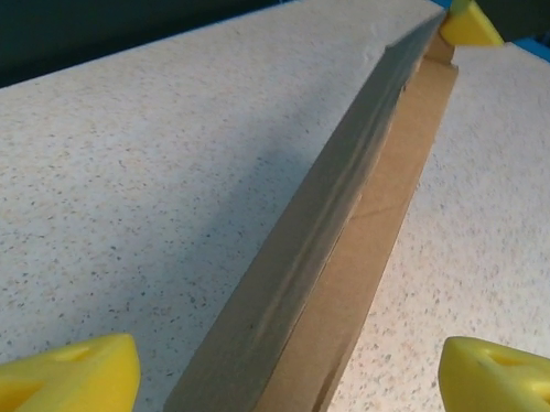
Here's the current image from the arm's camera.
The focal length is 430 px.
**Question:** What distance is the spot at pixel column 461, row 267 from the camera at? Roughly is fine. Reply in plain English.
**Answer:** It's roughly 0.38 meters from the lens.

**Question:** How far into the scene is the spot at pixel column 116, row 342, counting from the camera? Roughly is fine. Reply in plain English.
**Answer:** It's 0.09 meters away.

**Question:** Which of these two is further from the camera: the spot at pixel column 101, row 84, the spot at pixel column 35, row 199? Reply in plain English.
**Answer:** It's the spot at pixel column 101, row 84.

